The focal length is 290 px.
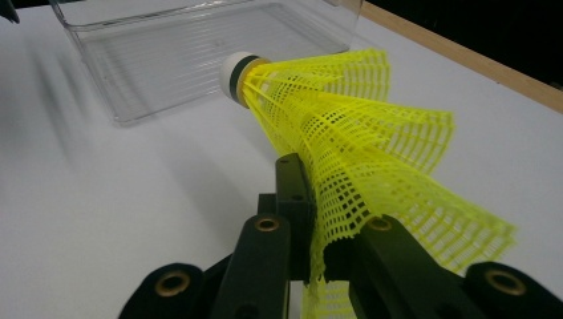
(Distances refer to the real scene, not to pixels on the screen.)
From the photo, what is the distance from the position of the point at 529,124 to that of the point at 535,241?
0.447ft

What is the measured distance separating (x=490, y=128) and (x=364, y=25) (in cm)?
20.8

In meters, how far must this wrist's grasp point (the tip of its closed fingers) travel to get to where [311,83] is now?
0.040

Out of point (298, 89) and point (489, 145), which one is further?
point (489, 145)

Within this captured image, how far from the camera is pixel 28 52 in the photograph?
0.917ft

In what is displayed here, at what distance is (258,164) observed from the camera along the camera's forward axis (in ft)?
0.683

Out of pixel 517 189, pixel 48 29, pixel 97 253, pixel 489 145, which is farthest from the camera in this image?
pixel 48 29

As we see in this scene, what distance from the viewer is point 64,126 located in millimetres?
219

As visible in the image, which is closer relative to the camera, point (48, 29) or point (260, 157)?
point (260, 157)

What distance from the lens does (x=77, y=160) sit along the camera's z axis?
0.199 metres

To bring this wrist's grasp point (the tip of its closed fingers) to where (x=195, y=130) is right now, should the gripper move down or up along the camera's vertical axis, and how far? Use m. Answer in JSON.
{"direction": "up", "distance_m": 0.031}

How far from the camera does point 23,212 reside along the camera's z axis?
170 mm

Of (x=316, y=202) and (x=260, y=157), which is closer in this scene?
(x=316, y=202)

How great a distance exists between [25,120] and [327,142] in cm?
24.8

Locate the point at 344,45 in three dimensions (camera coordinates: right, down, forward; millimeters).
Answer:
(75, -134, 336)

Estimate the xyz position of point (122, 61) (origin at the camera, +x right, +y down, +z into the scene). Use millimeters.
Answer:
(-155, -97, 281)

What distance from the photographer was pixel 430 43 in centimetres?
39.5

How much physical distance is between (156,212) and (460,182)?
21.2cm

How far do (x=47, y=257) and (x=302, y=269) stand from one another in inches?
5.99

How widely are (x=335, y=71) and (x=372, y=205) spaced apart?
0.233 ft

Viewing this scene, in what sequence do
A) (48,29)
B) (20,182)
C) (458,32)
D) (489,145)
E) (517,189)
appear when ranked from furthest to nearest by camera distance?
(458,32), (48,29), (489,145), (517,189), (20,182)

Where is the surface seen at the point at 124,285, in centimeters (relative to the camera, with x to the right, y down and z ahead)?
(-8.1, 6.4, 14.8)

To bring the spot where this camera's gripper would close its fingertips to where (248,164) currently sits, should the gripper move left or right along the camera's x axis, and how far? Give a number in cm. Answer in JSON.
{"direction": "left", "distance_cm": 3.2}

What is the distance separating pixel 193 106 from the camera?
244 mm

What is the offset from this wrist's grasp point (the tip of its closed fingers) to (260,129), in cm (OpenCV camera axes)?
(-2.5, -3.3, 12.0)

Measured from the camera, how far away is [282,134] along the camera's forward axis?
11.5 centimetres

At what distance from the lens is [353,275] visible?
2.91 inches
